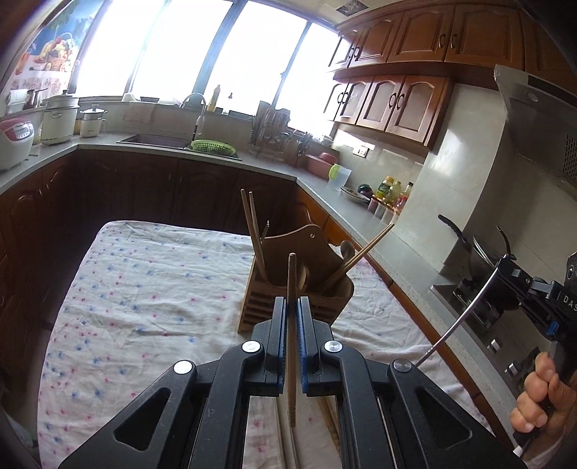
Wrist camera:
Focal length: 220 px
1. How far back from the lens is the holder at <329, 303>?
Roughly 0.335 meters from the viewpoint.
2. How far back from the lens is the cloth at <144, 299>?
Roughly 0.329 meters from the viewpoint.
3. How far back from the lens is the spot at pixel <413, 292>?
Roughly 0.613 meters from the viewpoint.
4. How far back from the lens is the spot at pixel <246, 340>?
Roughly 0.351 meters from the viewpoint.
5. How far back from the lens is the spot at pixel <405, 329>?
Roughly 0.455 meters from the viewpoint.
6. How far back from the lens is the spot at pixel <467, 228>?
Roughly 0.713 meters from the viewpoint.
